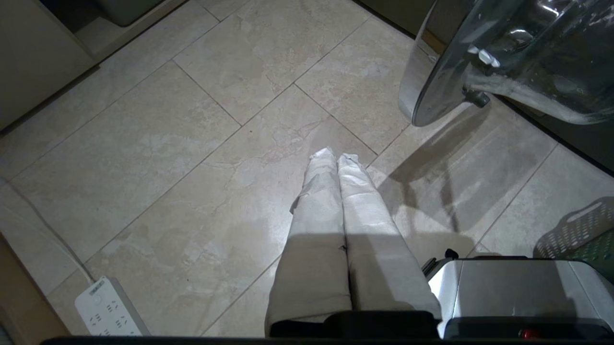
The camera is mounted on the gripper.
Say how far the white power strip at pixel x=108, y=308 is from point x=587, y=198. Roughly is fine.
About 1.22 meters, straight-line.

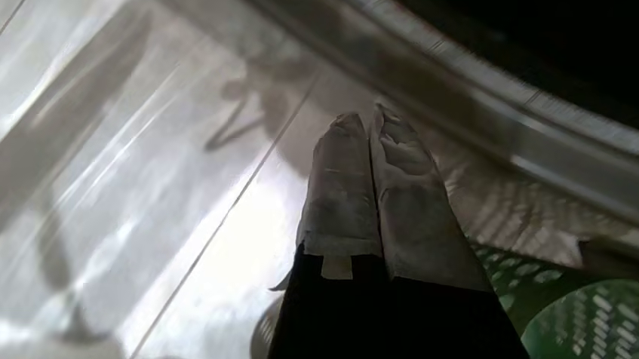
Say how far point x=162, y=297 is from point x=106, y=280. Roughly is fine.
About 0.07 meters, straight-line.

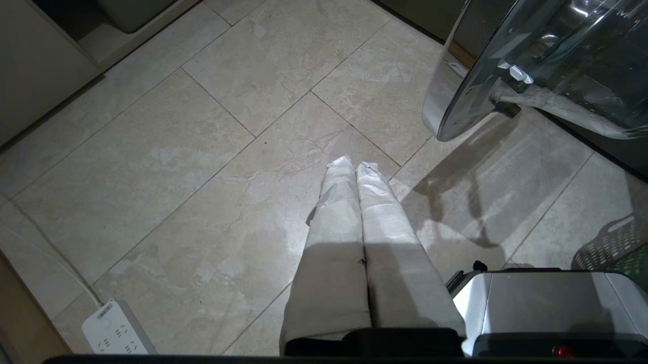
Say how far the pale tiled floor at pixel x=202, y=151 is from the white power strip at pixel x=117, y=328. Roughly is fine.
About 0.45 meters, straight-line.

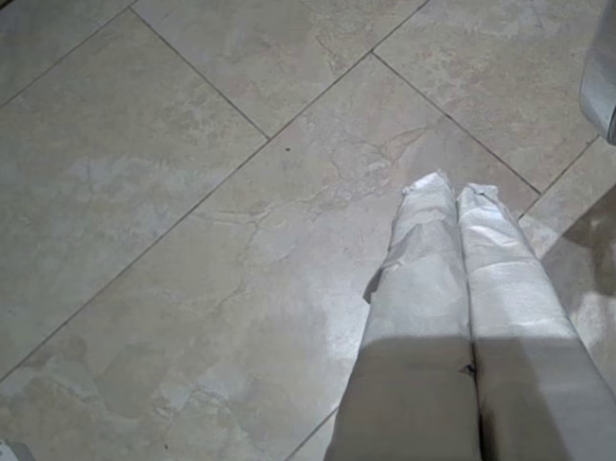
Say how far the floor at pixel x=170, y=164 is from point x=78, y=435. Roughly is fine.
About 0.37 meters, straight-line.

